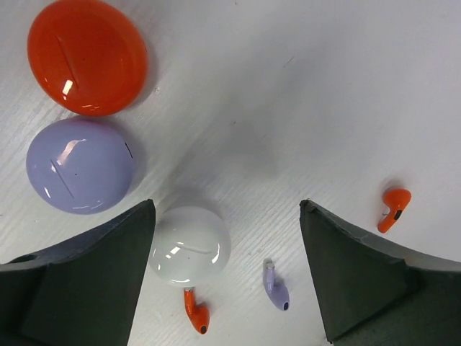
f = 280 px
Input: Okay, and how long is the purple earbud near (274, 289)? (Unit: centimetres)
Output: ~3 cm
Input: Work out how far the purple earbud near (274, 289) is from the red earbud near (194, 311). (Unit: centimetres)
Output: ~6 cm
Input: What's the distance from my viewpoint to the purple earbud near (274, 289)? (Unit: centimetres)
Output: ~19 cm
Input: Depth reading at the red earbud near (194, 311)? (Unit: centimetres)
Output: ~19 cm
